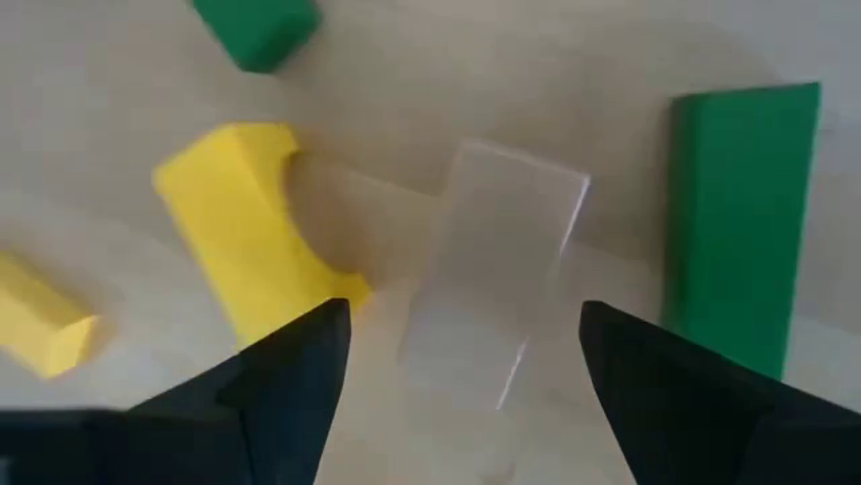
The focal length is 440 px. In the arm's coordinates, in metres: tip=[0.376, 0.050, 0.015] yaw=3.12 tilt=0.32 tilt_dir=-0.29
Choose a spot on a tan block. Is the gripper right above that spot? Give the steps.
Tan block: pixel (501, 263)
Where the gripper would land: (472, 309)
Error right in the picture ≈ 0.006 m
Error up in the picture ≈ 0.012 m
Picture right, in the arm's axes = (cos(yaw), sin(yaw)) = (cos(3.12), sin(3.12)) = (-1.000, 0.022)
Picture up, in the arm's axes = (-sin(yaw), cos(yaw)) = (-0.022, -1.000)
Move = error right × picture right + error up × picture up = 0.006 × (-1.000, 0.022) + 0.012 × (-0.022, -1.000) = (-0.006, -0.012) m
Goal = tip + move = (0.376, 0.050) + (-0.006, -0.012) = (0.370, 0.038) m
Length of the move = √((-0.006)² + (-0.012)²) = 0.013 m
Lined up (within 0.02 m)? 0.013 < 0.02, so yes
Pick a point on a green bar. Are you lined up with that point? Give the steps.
Green bar: pixel (739, 202)
Where the gripper would land: (472, 309)
Error right in the picture ≈ 0.056 m
Error up in the picture ≈ 0.029 m
Picture right, in the arm's axes = (cos(yaw), sin(yaw)) = (cos(3.12), sin(3.12)) = (-1.000, 0.022)
Picture up, in the arm's axes = (-sin(yaw), cos(yaw)) = (-0.022, -1.000)
Move = error right × picture right + error up × picture up = 0.056 × (-1.000, 0.022) + 0.029 × (-0.022, -1.000) = (-0.057, -0.028) m
Goal = tip + move = (0.376, 0.050) + (-0.057, -0.028) = (0.319, 0.022) m
Length of the move = √((-0.057)² + (-0.028)²) = 0.064 m
Lined up (within 0.02 m)? 0.064 ≥ 0.02, so no
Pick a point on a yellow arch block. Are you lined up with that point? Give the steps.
Yellow arch block: pixel (244, 222)
Where the gripper would land: (472, 309)
Error right in the picture ≈ -0.061 m
Error up in the picture ≈ 0.020 m
Picture right, in the arm's axes = (cos(yaw), sin(yaw)) = (cos(3.12), sin(3.12)) = (-1.000, 0.022)
Picture up, in the arm's axes = (-sin(yaw), cos(yaw)) = (-0.022, -1.000)
Move = error right × picture right + error up × picture up = -0.061 × (-1.000, 0.022) + 0.020 × (-0.022, -1.000) = (0.061, -0.021) m
Goal = tip + move = (0.376, 0.050) + (0.061, -0.021) = (0.437, 0.029) m
Length of the move = √(0.061² + (-0.021)²) = 0.065 m
Lined up (within 0.02 m)? 0.065 ≥ 0.02, so no
